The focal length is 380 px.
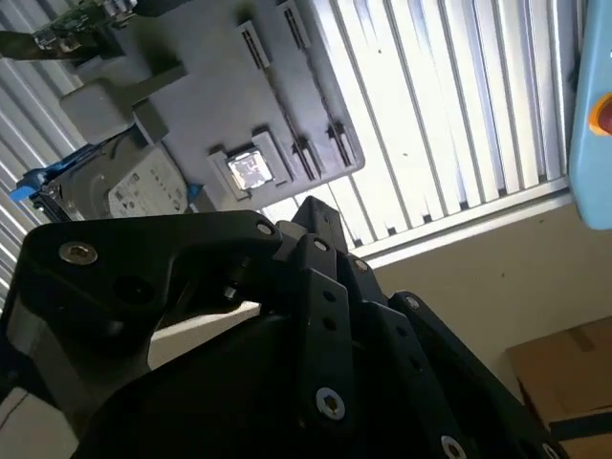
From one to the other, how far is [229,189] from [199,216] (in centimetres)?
27.9

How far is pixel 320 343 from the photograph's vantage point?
7.5 cm

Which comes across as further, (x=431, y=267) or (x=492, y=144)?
(x=431, y=267)

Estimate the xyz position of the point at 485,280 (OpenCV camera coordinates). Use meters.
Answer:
(0.603, 0.174, 1.261)

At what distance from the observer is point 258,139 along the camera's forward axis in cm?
34.7

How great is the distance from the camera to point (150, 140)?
32.0 centimetres

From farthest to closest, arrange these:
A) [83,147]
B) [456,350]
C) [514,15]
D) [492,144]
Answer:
[492,144] → [514,15] → [83,147] → [456,350]

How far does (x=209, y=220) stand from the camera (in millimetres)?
102

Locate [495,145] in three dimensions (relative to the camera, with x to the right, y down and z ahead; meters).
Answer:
(0.185, -0.081, 0.364)

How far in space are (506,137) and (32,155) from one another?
46.5cm

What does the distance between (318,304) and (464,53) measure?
1.041ft

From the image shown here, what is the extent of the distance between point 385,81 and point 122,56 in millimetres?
228

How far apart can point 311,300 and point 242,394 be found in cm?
2.7

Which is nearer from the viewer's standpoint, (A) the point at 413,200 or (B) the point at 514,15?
(B) the point at 514,15

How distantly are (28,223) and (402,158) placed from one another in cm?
41.1

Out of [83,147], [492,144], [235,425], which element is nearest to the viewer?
[235,425]

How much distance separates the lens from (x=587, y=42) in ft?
0.958

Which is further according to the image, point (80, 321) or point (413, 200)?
point (413, 200)

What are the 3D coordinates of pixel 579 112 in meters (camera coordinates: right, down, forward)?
(0.235, -0.100, 0.320)

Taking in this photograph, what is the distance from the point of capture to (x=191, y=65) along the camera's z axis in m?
0.322

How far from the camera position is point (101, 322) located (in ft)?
0.219

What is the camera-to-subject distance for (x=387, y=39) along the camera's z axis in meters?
0.316

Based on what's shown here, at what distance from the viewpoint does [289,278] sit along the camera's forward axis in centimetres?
10.5
